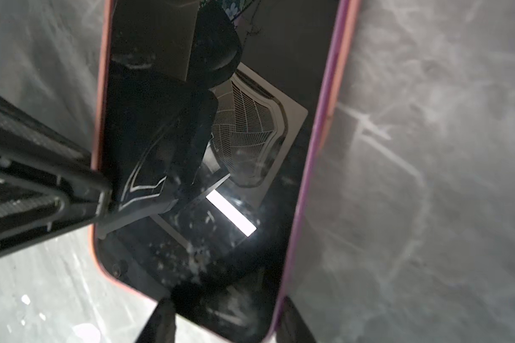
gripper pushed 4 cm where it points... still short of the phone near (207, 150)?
No
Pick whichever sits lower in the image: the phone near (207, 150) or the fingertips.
The fingertips
